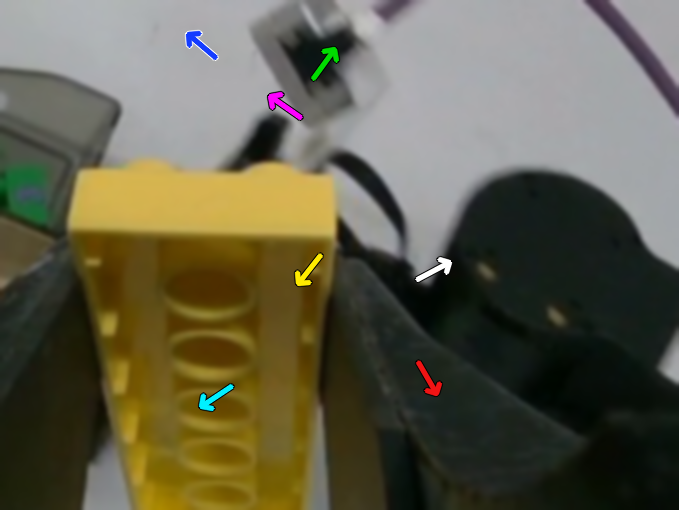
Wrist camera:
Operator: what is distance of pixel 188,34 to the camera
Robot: 59.4 cm
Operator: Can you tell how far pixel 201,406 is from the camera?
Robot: 15.2 cm
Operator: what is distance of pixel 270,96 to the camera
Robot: 60.8 cm
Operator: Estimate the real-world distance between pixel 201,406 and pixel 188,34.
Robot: 47.5 cm
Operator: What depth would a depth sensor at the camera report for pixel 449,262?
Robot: 29.1 cm
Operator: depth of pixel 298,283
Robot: 12.5 cm
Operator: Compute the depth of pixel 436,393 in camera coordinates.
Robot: 9.2 cm
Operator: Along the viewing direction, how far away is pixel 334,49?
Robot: 33.1 cm
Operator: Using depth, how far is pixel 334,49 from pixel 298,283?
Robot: 21.8 cm
